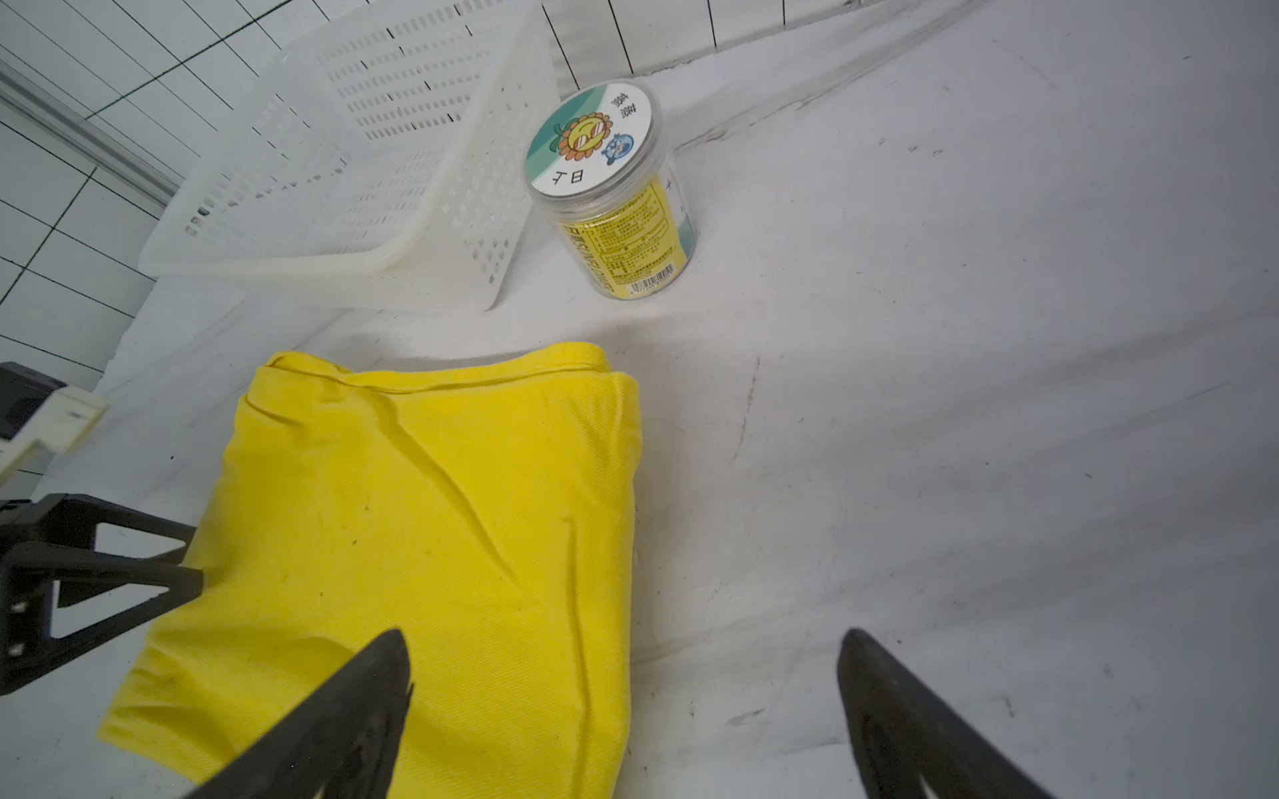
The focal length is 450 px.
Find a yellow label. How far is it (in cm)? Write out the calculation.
Location: (633, 254)
Opposite edges: (588, 266), (678, 224)
Size in pixels = √((678 − 588)² + (266 − 224)²) = 99 px
Actual size ≈ 5.8 cm
Distance = focal length × actual size / size in pixels = 450 × 5.8 / 99 = 26.4 cm
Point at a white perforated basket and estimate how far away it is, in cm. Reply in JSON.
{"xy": [353, 198], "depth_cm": 48.6}
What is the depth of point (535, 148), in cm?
25.5
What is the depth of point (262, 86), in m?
0.432
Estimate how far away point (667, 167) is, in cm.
24.1
